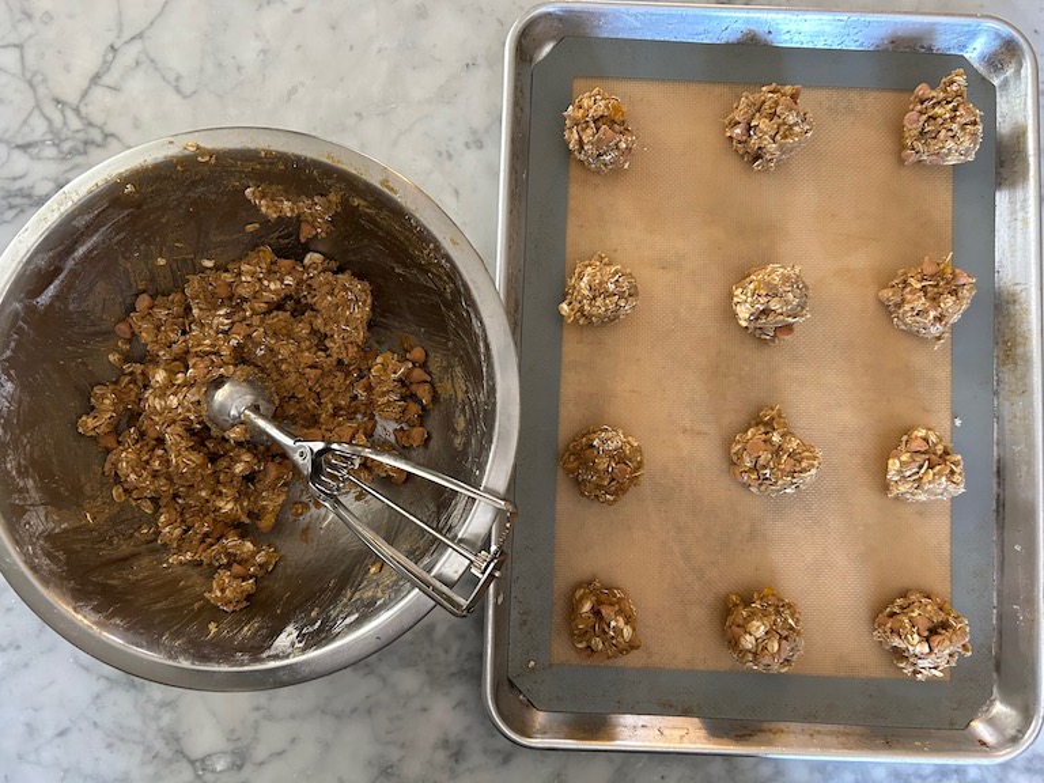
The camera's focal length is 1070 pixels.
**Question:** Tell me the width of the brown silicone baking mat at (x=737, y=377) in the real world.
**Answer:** ~29.9 cm

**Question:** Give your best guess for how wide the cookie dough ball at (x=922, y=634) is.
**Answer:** ~5.0 cm

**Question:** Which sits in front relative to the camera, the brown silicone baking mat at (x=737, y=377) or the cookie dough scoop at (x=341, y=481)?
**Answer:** the cookie dough scoop

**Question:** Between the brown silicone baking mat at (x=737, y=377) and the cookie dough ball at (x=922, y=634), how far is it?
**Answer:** ~19.5 cm

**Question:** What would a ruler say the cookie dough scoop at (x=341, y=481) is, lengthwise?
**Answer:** ~17.6 cm

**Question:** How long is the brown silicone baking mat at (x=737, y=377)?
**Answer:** ~42.2 cm

